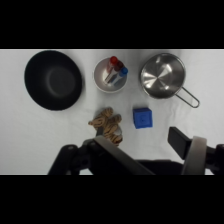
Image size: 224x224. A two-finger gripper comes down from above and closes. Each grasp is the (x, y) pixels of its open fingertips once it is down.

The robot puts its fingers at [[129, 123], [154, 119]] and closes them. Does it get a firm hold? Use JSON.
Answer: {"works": true}

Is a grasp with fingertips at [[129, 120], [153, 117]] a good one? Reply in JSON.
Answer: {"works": true}

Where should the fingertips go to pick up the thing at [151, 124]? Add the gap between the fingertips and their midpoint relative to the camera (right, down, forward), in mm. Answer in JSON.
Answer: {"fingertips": [[130, 118], [152, 116]], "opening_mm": 77, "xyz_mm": [103, 14, 426]}

